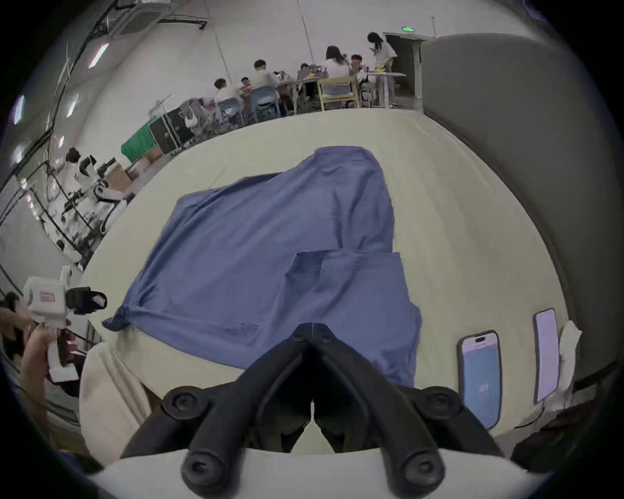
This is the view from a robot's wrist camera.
1. How far does pixel 313,230 lie from the point of view of this shot in centimeters?
34.1 cm.
2. camera to pixel 243,244 distance pls
In centimeters, please.
35.3 cm.
3. Can you tell if pixel 350,191 is more than 30 cm away from the camera? Answer yes or no.
Yes.
4. Under 150 cm from the camera, pixel 337,137? Answer yes or no.
Yes.
5. Estimate depth: pixel 288,287. In centimeters, please.
27.7 cm.
6. How far does pixel 304,294 lie from the point of view of this shot in centimeters?
26.7 cm.
